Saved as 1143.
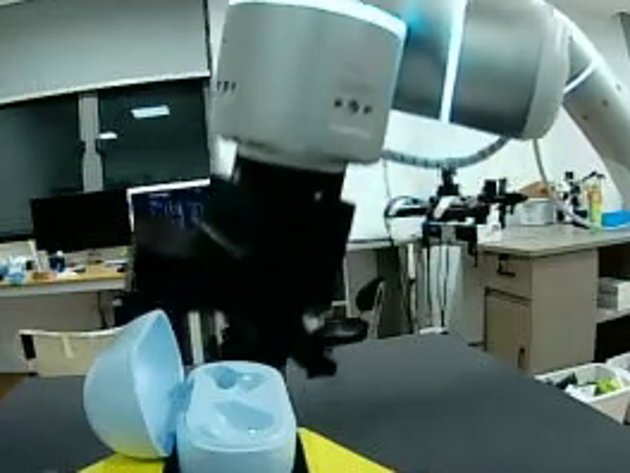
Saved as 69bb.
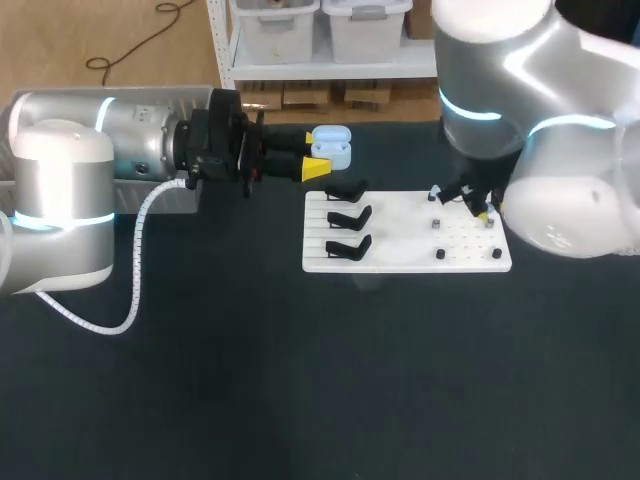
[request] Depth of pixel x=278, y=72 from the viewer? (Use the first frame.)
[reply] 22.2 cm.
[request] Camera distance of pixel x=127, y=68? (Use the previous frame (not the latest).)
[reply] 284.2 cm.
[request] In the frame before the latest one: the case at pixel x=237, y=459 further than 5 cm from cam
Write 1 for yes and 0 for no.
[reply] 1
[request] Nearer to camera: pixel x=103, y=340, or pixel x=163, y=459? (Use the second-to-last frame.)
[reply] Pixel x=163, y=459.
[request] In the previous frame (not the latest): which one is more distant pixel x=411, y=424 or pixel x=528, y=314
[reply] Pixel x=528, y=314.
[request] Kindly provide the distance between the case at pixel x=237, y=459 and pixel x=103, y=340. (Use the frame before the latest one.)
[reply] 148.6 cm.
